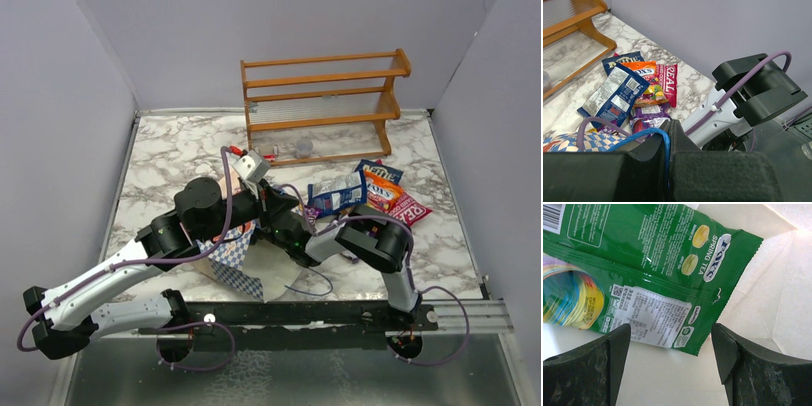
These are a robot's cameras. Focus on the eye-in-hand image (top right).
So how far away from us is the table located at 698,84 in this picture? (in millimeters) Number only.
727
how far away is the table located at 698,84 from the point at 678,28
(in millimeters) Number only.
266
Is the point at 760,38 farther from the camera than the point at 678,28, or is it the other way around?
point at 678,28
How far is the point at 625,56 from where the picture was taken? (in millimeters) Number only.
615
